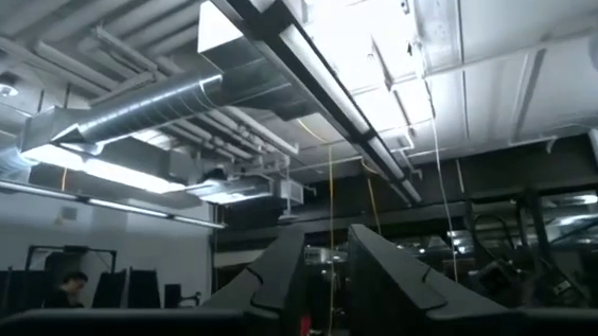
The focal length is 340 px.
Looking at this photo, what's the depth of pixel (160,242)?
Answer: 4.69 meters
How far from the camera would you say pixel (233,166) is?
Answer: 4.21 meters
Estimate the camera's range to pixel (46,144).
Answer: 2.76 meters
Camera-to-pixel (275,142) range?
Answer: 3.74 meters
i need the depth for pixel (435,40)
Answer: 2.51 meters
